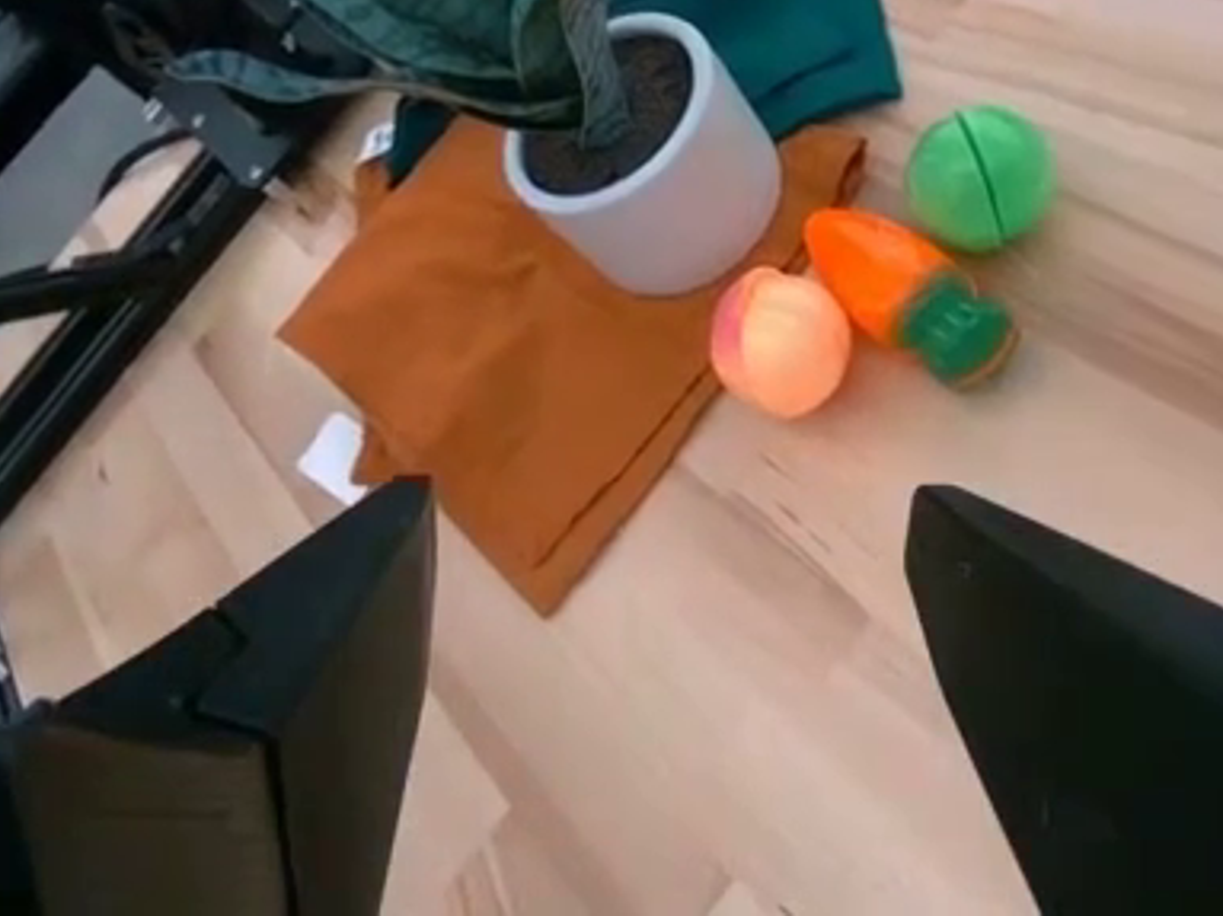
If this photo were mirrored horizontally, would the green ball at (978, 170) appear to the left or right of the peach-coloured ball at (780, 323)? Left
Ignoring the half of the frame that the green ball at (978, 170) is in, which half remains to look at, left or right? Left
